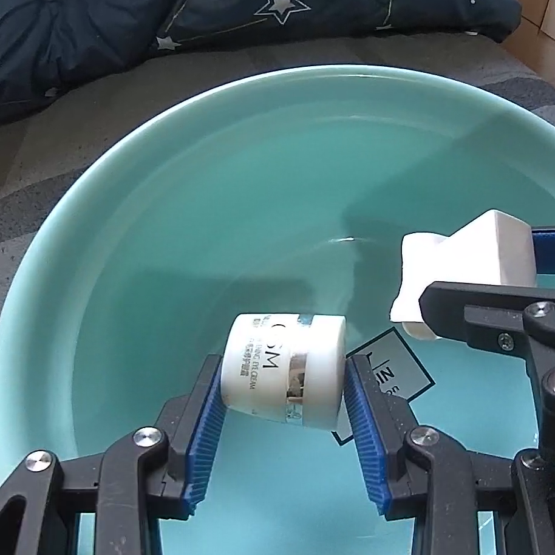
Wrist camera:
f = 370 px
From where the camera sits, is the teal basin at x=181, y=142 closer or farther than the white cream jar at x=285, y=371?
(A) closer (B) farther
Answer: (B)
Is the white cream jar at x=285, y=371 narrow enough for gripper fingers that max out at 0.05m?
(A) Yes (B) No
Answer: (A)
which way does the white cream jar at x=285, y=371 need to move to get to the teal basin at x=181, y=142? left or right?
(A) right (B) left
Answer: (B)
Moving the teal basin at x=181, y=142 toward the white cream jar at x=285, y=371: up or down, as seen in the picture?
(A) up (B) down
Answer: (B)
